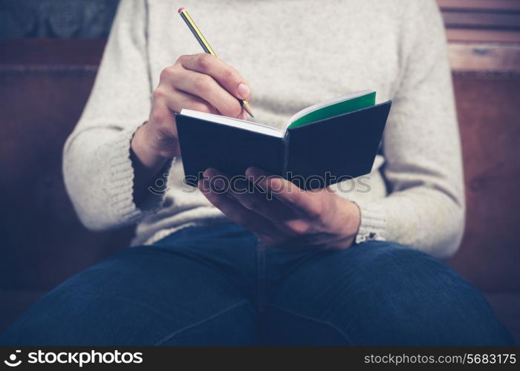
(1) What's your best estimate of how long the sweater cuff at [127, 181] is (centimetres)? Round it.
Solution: 10
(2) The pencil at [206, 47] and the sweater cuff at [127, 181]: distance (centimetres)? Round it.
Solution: 17
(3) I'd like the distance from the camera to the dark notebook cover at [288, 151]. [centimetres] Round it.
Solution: 44
